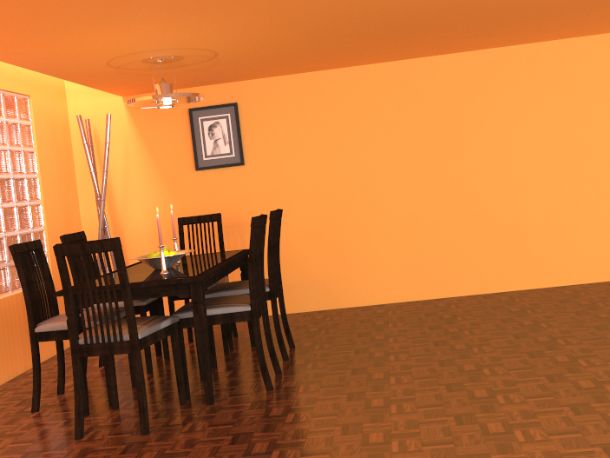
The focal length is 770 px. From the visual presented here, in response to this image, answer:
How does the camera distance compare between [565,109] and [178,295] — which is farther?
[565,109]

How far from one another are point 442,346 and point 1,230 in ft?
8.68

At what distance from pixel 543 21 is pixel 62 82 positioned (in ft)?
11.2

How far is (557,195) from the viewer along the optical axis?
5367 mm

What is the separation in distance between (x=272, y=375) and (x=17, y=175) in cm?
220

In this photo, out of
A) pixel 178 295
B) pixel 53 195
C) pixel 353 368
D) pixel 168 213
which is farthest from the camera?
pixel 168 213

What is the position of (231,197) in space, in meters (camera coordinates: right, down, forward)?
(-0.54, -0.23, 5.61)

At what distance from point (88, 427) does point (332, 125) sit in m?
2.89

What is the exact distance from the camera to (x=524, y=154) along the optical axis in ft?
17.6

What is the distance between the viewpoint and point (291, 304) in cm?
562

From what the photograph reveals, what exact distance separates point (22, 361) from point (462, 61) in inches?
138

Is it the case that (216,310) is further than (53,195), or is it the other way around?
(53,195)

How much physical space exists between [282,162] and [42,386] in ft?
7.39

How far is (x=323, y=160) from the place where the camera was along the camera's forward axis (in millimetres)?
5519

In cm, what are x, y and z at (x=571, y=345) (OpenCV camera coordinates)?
(129, 56, 374)

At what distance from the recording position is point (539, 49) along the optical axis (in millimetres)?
5309

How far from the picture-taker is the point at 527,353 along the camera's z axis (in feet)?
12.1

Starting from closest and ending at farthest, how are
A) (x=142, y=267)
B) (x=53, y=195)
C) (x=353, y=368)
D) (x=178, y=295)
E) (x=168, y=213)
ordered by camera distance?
(x=178, y=295), (x=353, y=368), (x=142, y=267), (x=53, y=195), (x=168, y=213)

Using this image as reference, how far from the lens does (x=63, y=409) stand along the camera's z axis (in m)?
3.69

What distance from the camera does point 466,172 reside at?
213 inches

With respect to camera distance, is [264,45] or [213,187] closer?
[264,45]

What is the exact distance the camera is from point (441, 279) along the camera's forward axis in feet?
18.0

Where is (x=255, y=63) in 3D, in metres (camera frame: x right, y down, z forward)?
(-0.31, -1.05, 4.84)
